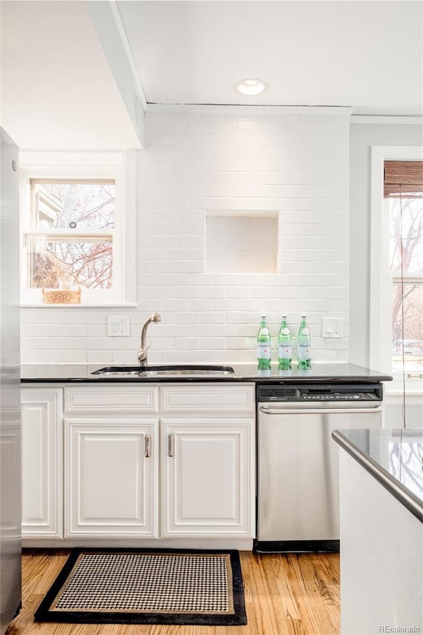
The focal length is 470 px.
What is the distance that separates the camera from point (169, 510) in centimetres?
238

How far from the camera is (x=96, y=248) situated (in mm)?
3168

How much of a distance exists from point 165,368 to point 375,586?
2.07 metres

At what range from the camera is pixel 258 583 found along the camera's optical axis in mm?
2146

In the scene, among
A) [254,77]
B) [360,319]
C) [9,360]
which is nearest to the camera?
[9,360]

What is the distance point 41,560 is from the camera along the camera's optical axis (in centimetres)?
236

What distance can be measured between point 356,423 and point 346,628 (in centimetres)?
128

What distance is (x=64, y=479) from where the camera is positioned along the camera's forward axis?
93.2 inches

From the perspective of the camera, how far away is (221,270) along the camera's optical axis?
125 inches

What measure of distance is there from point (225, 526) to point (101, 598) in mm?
668

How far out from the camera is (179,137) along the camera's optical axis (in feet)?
9.90

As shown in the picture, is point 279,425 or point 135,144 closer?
point 279,425

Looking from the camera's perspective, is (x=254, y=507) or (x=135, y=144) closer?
(x=254, y=507)

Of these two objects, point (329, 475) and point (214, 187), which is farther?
point (214, 187)

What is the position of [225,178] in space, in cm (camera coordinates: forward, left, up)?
(303, -9, 89)

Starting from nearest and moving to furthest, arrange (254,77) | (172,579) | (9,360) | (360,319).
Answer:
(9,360), (172,579), (254,77), (360,319)

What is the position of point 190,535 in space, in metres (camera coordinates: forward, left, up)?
(2.37, 0.10, -1.09)

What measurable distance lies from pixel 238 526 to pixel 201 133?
2.32 m

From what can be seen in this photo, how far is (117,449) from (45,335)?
100 cm

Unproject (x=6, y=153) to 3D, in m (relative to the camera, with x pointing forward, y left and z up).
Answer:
(1.77, 0.77, 0.61)

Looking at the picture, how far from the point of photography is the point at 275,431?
94.0 inches

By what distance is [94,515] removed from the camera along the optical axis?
2363 millimetres

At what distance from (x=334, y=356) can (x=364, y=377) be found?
0.66 m
